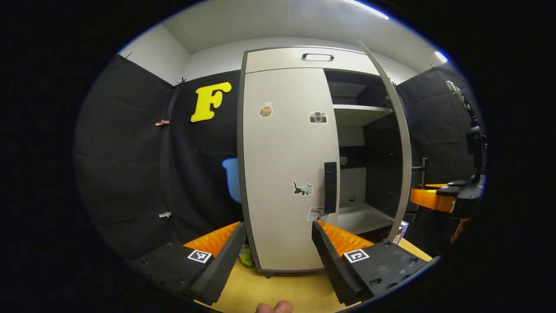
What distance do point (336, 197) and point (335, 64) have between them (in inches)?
18.86

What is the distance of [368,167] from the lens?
600 mm

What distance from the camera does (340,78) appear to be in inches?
16.12

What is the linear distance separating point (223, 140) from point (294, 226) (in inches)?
24.82

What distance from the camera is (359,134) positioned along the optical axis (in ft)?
2.04

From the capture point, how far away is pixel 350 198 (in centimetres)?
63.5

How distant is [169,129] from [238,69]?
68.4cm

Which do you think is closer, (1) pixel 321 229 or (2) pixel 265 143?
(1) pixel 321 229

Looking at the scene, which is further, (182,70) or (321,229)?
(182,70)

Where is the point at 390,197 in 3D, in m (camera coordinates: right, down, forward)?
(0.417, 0.165, 0.393)

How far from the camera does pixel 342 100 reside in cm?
62.5

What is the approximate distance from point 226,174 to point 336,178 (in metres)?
0.62

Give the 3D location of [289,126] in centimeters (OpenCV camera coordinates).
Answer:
(2.1, -9.7, 35.7)

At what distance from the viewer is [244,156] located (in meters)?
0.37

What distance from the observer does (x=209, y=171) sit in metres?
0.75

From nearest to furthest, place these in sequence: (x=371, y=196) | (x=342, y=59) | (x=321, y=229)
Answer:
1. (x=321, y=229)
2. (x=342, y=59)
3. (x=371, y=196)

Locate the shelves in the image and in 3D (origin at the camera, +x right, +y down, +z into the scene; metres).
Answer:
(358, 111), at (0.259, -0.183, 0.393)

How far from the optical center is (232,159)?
730mm
